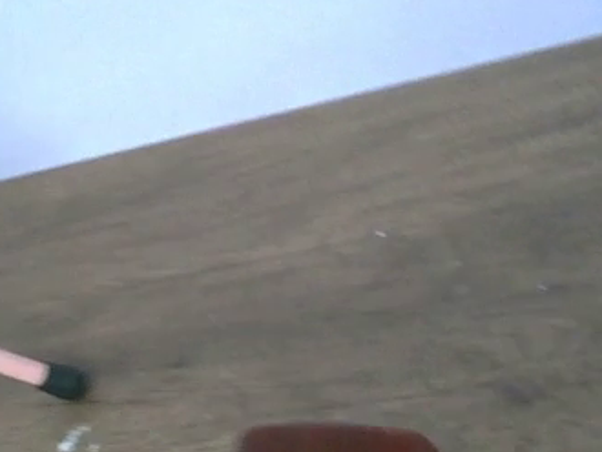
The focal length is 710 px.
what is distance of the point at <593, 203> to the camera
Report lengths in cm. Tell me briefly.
The distance from the camera to the point at <593, 203> is 44.0cm.
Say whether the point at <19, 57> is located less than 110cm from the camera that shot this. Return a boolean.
true
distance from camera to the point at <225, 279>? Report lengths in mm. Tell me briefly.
The distance between the lens and the point at <225, 279> is 462mm.
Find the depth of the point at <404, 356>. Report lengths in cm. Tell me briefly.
The point at <404, 356> is at a depth of 38.8cm.
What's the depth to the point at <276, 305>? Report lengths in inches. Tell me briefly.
From the lens, the point at <276, 305> is about 17.1in away.
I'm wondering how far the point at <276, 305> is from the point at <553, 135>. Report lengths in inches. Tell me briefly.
distance from the point at <553, 135> to the point at <276, 305> is roughly 8.7in
